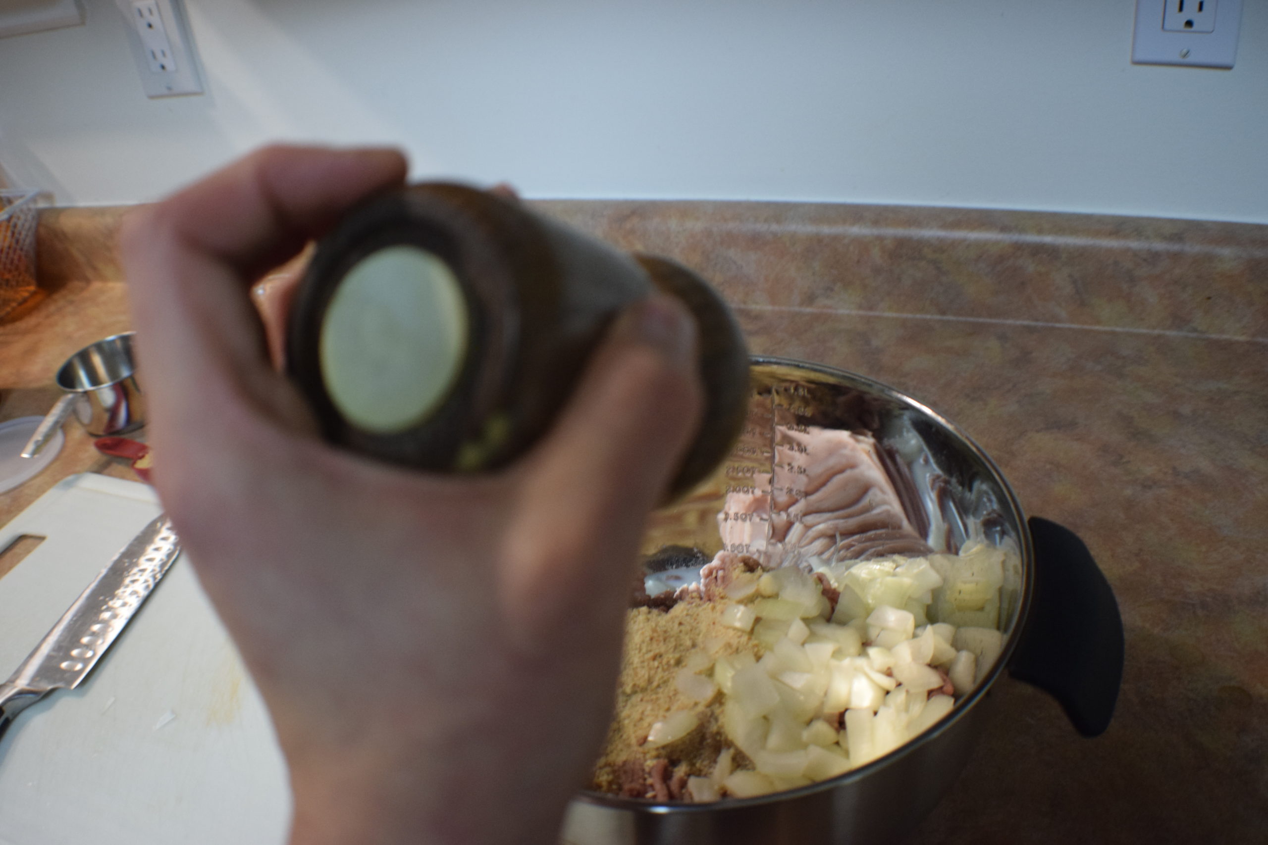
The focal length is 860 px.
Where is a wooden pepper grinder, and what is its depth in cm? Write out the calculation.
Location: (481, 331)
Endpoints: (294, 316), (747, 354)
Size in pixels = √((747 − 294)² + (354 − 316)²) = 455 px
True size ≈ 9.9 cm
Distance from the camera = focal length × true size ÷ size in pixels = 860 × 9.9 ÷ 455 = 18.7 cm
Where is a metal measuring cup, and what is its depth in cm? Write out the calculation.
Location: (95, 392)
Endpoints: (33, 456), (134, 333)
Size in pixels = √((134 − 33)² + (456 − 333)²) = 159 px
True size ≈ 10.7 cm
Distance from the camera = focal length × true size ÷ size in pixels = 860 × 10.7 ÷ 159 = 57.9 cm
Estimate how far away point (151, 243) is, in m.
0.22
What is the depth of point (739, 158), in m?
0.59
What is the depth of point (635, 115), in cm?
58.6
